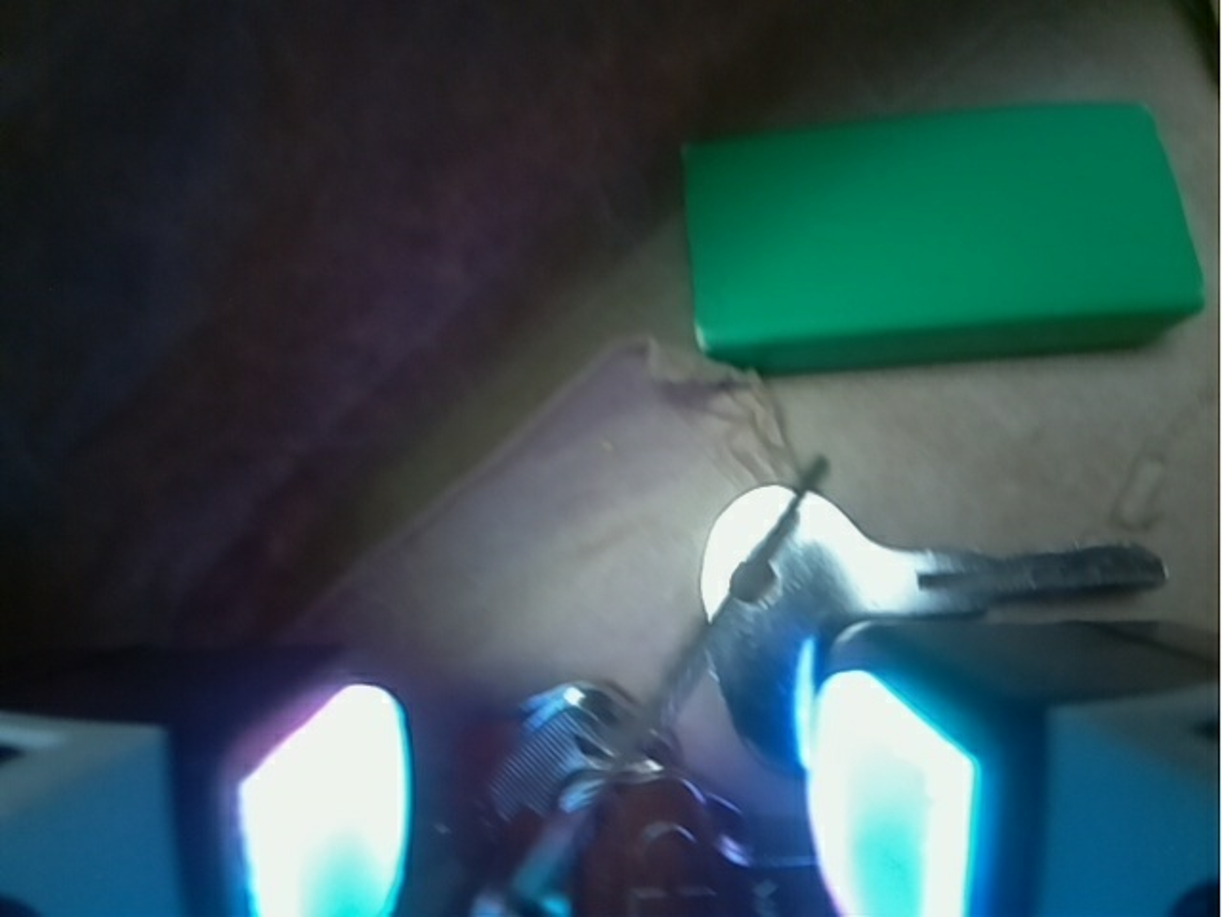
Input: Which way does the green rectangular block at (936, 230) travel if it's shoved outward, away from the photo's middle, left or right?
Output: right
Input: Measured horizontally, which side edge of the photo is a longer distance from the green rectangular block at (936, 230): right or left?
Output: left
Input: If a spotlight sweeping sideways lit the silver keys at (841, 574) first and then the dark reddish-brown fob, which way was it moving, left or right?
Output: left
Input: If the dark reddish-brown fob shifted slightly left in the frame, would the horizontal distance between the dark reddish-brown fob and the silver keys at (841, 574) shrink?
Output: no
